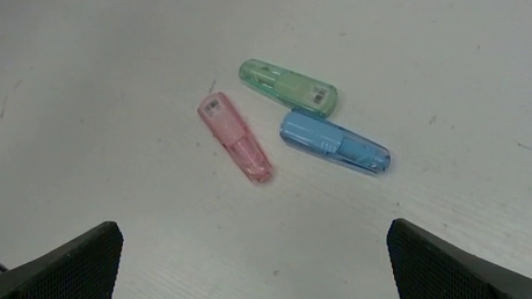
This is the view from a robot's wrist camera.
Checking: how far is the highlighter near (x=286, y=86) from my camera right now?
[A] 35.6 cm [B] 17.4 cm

A

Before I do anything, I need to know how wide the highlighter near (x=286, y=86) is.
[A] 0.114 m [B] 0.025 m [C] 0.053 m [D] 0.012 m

B

